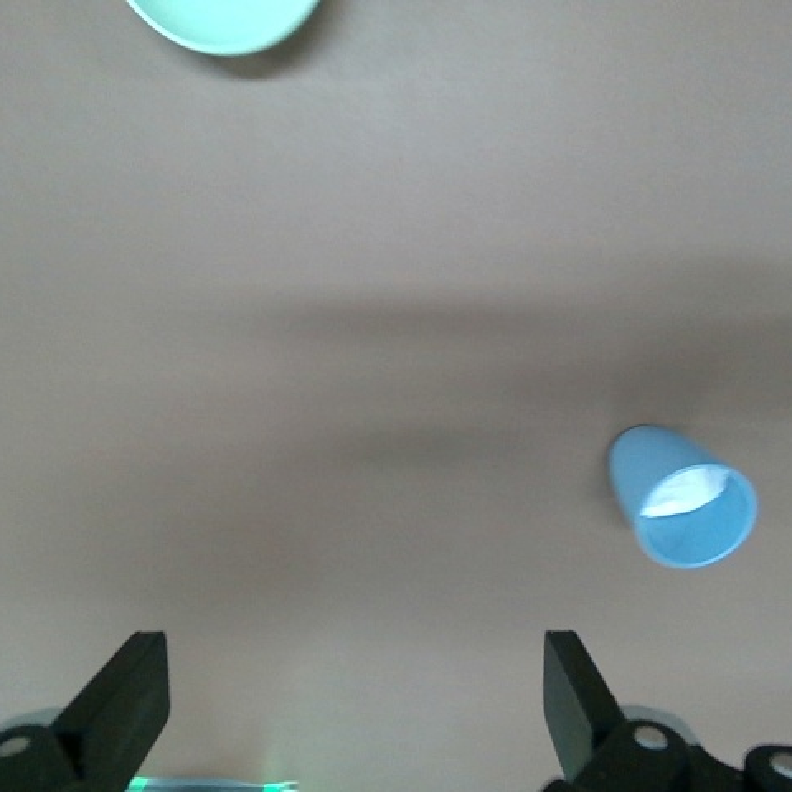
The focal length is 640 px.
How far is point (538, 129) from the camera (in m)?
0.44
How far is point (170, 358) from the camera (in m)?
0.49
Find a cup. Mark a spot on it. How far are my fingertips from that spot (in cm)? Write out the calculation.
Where the fingertips would meet: at (357, 645), depth ≈ 16.4 cm
Cup: at (702, 510), depth ≈ 48.4 cm
Forward = object depth − fingertip depth = 48.4 − 16.4 = 32.0 cm
Right of the fingertips ≈ 24.2 cm
Down from the fingertips ≈ 1.9 cm
Distance = √(forward² + right² + down²) = √(32.0² + 24.2² + 1.9²) = 40.2 cm
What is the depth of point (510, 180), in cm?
45.3
